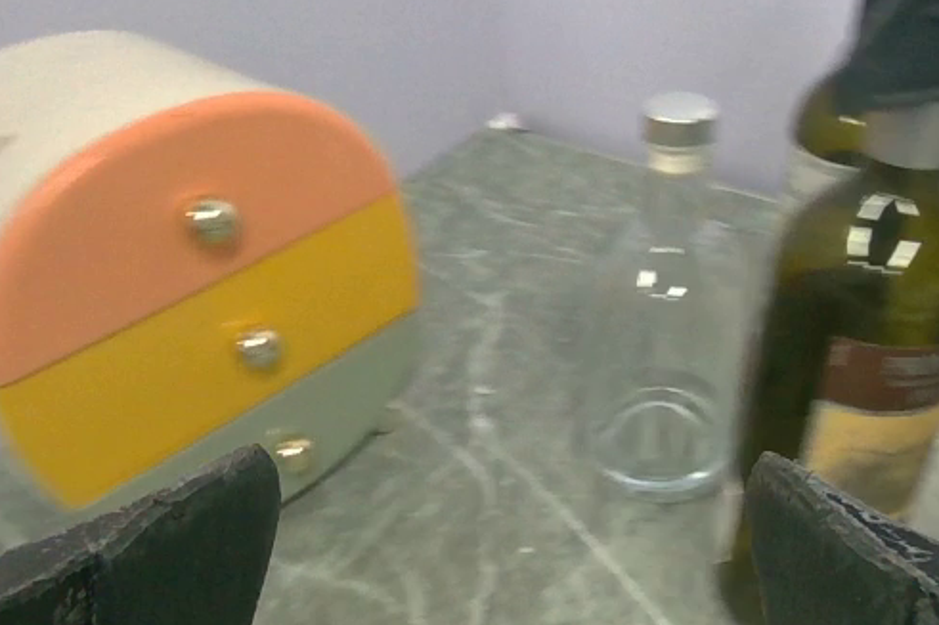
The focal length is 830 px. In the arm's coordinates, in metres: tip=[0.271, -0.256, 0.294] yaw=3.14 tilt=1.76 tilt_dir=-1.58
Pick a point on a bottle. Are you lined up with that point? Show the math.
Bottle: pixel (880, 257)
Spot straight below the gripper: below the picture
Offset right in the picture ≈ 0.112 m
Offset up in the picture ≈ 0.123 m
Picture right, in the arm's axes = (cos(yaw), sin(yaw)) = (cos(3.14), sin(3.14)) = (-1.000, 0.002)
Picture up, in the arm's axes = (-sin(yaw), cos(yaw)) = (-0.002, -1.000)
Move = offset right × picture right + offset up × picture up = 0.112 × (-1.000, 0.002) + 0.123 × (-0.002, -1.000) = (-0.112, -0.123) m
Target = tip + move = (0.271, -0.256) + (-0.112, -0.123) = (0.159, -0.379) m
Distance to move = √((-0.112)² + (-0.123)²) = 0.166 m
Lined up (within 0.02 m)? 0.166 ≥ 0.02, so no
